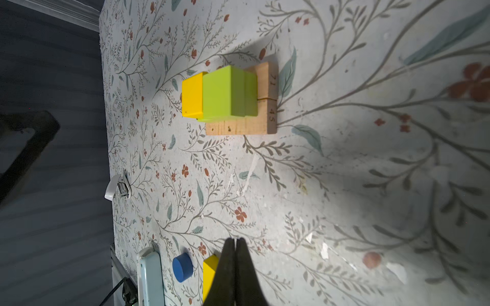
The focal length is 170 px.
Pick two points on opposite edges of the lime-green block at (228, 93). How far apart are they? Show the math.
True size ≈ 3.1 cm
Edge pixels: (202, 94), (244, 93)
Size in the image = √((244 - 202)² + (94 - 93)²) = 42 px
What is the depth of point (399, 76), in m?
0.09
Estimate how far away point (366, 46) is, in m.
0.10
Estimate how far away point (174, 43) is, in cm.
23.8
